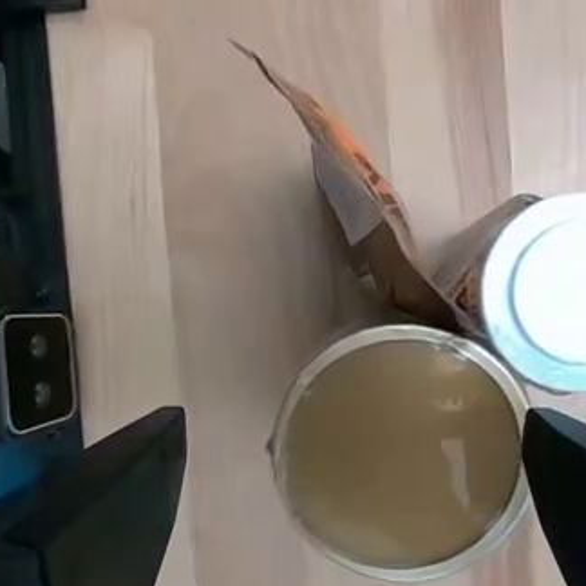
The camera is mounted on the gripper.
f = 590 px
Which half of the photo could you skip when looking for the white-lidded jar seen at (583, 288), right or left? left
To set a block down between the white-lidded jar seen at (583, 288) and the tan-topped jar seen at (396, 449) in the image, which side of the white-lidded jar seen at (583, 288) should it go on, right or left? left
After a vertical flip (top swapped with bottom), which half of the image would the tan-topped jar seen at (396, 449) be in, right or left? right
